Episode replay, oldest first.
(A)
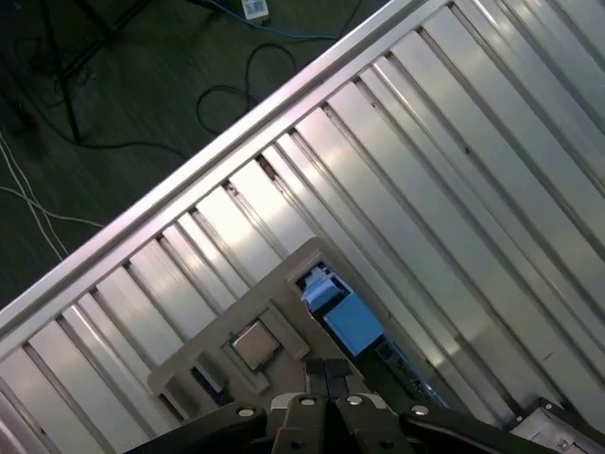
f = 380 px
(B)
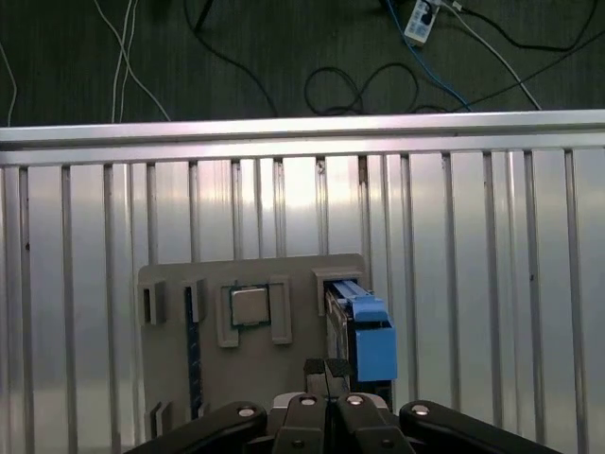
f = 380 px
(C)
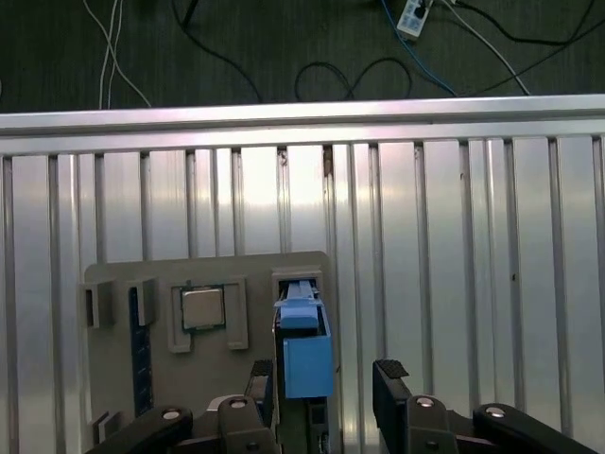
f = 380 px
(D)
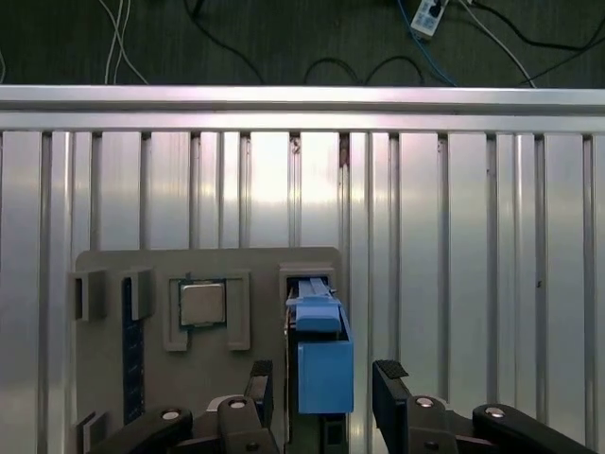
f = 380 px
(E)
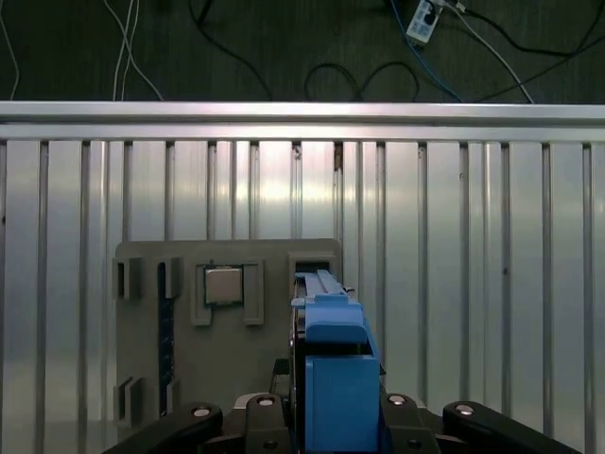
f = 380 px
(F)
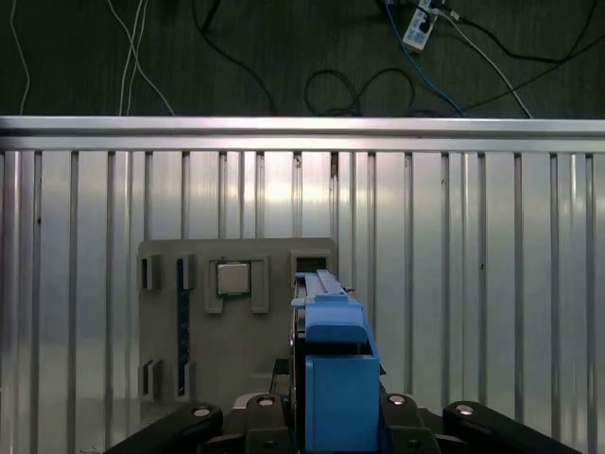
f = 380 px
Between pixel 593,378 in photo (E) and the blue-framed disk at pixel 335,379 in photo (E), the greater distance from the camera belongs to pixel 593,378 in photo (E).
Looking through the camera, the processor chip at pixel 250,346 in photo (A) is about 33 cm away.
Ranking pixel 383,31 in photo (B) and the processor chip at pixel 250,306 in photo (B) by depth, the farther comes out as pixel 383,31 in photo (B).
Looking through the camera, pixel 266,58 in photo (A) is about 121 cm away.
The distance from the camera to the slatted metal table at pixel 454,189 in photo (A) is 36 cm.
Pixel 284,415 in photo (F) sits 10 cm from the camera.
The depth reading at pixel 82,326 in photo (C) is 32 cm.
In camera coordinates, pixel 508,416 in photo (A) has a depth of 35 cm.
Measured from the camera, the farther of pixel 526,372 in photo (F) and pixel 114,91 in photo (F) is pixel 114,91 in photo (F).
